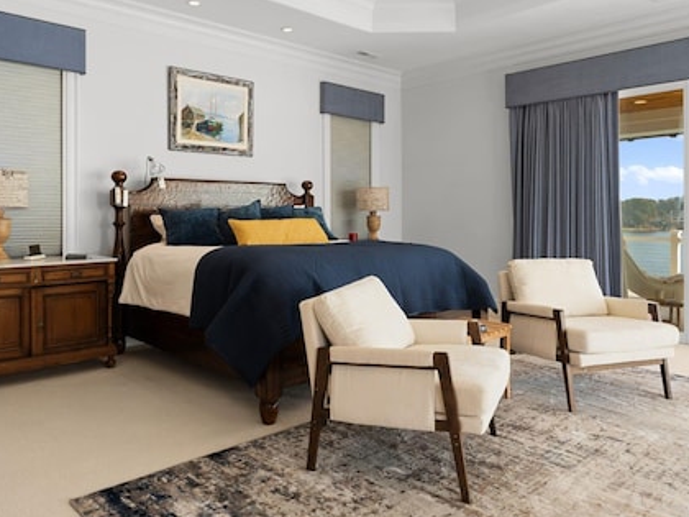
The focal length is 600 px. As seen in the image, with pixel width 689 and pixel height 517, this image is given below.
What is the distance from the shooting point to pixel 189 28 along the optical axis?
5.18 m

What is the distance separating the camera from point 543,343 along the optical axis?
3523 mm

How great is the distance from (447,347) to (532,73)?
4.00 m

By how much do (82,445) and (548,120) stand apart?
16.2 feet

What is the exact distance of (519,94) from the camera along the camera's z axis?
19.7 ft

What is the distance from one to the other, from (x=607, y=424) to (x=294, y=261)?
186 cm

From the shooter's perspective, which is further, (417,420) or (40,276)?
(40,276)

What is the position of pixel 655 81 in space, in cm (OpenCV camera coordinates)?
(268, -153, 513)

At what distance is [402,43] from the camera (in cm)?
582

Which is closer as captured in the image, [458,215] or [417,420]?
[417,420]

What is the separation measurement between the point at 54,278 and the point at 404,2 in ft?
12.4

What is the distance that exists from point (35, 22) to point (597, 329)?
435cm

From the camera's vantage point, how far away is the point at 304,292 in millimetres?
3242

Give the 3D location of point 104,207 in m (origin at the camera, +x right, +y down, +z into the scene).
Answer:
(-1.94, -0.41, 4.76)

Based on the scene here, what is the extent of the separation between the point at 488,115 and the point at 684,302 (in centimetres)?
264

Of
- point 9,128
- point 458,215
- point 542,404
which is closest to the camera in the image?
point 542,404

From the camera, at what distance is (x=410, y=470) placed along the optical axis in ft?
8.40

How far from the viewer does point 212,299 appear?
3.54m

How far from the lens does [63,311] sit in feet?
13.2

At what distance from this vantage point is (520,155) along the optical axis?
238 inches

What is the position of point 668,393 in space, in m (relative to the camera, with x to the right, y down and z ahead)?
(1.90, 0.78, 3.57)

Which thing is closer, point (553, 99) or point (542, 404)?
point (542, 404)

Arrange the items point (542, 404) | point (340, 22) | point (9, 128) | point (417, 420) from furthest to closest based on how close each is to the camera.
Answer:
1. point (340, 22)
2. point (9, 128)
3. point (542, 404)
4. point (417, 420)
